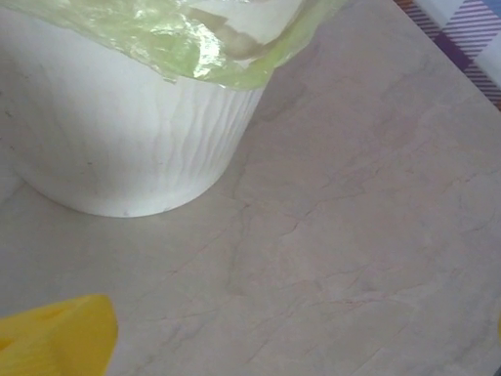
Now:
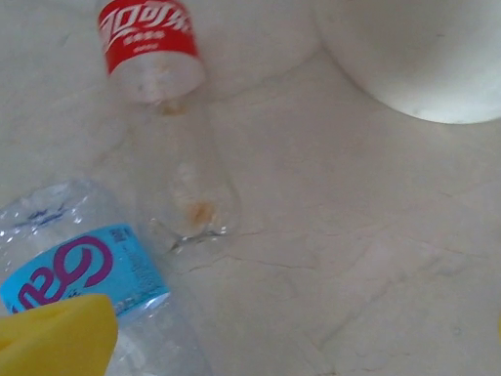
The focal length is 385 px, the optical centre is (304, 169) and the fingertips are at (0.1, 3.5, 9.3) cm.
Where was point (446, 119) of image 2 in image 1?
[155, 211]
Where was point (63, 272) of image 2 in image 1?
out of view
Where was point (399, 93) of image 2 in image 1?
[101, 205]
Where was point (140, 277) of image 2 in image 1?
out of view
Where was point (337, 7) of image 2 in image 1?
[11, 152]
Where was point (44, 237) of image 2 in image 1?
out of view
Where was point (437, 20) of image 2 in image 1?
[77, 154]
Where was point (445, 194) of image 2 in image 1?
[172, 271]
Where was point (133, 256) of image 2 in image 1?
out of view
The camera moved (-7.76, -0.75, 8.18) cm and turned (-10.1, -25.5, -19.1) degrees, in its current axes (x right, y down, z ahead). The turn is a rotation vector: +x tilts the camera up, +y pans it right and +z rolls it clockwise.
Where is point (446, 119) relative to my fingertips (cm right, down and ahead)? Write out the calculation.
Match in image 1: (155, 211)
Lens distortion: small
Corrected for the turn = (155, 211) rotated by (10.1, 25.5, 19.1) degrees = (336, 122)
Parallax in x = 336 − 446 = -110 px
Pixels from centre = 336 − 304 = 32 px
Depth = (focal length × move right − pixels from centre × move ahead) ÷ parallax = (385 × (-7.76) − 32 × 8.18) ÷ (-110) = (-2987.6 − 261.76) ÷ (-110) = -3249.36 ÷ (-110) = 29.5 cm
Right of the camera = (x − centre x) × depth ÷ focal length = (446 − 304) × 29.5 ÷ 385 = 10.9 cm
Down from the camera = (y − centre y) × depth ÷ focal length = (119 − 169) × 29.5 ÷ 385 = -3.8 cm
From the fingertips = (right, down, depth) − fingertips = (10.9, -3.8, 29.5) − (0.1, 3.5, 9.3) = (10.8, -7.3, 20.2) cm
Would closing now pinch that exact spot? no
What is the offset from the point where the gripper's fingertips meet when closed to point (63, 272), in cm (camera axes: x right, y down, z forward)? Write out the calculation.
Match in image 1: out of view, so can't triangulate
Estimated depth ≈ 18.4 cm
Right of the camera = (x − centre x) × depth ÷ focal length = (63 − 304) × 18.4 ÷ 385 = -11.5 cm
Down from the camera = (y − centre y) × depth ÷ focal length = (272 − 169) × 18.4 ÷ 385 = 4.9 cm
From the fingertips = (right, down, depth) − fingertips = (-11.5, 4.9, 18.4) − (0.1, 3.5, 9.3) = (-11.6, 1.4, 9.1) cm
Would closing now pinch that exact spot? no
